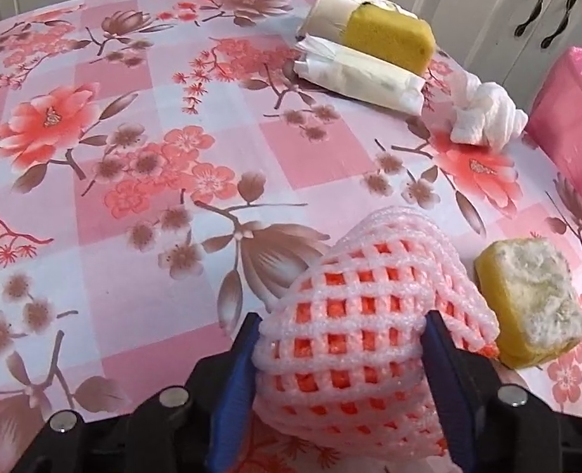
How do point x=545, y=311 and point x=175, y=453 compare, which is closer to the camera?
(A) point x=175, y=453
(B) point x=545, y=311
(A)
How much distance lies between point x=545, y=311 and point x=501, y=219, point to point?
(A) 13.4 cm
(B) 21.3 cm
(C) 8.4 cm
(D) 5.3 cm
(C)
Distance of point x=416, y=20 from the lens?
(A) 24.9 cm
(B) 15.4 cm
(A)
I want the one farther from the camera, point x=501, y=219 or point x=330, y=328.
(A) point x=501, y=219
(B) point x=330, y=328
(A)
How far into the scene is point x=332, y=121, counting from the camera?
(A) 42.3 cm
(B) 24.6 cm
(B)
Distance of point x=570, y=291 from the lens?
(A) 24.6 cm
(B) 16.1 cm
(B)
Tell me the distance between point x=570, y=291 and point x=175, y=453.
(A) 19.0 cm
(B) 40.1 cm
(A)
